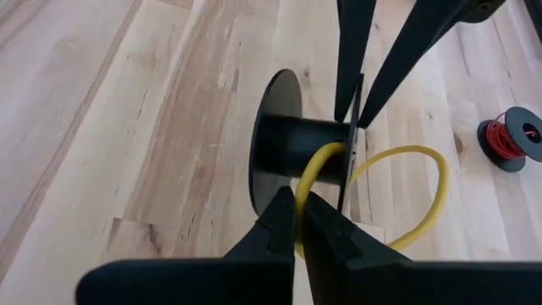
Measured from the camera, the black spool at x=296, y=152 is 11.3 cm away.
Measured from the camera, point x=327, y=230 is 7.2 cm away.
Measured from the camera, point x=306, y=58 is 29.1 cm away.
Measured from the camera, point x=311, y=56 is 29.5 cm away.
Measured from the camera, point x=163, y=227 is 19.1 cm away.
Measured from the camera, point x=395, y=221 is 24.4 cm away.
